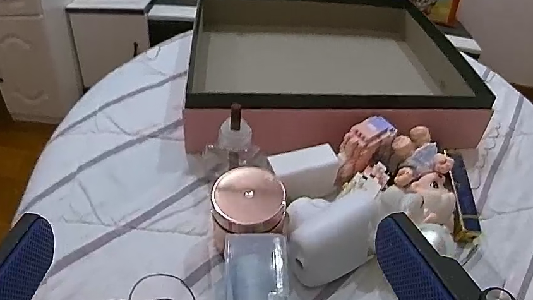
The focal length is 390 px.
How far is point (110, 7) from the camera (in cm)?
125.2
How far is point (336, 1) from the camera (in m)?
0.48
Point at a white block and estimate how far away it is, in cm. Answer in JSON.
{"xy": [306, 167], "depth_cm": 26.2}
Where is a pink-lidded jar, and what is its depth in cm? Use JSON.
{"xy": [249, 201], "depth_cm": 22.2}
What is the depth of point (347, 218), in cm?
21.2
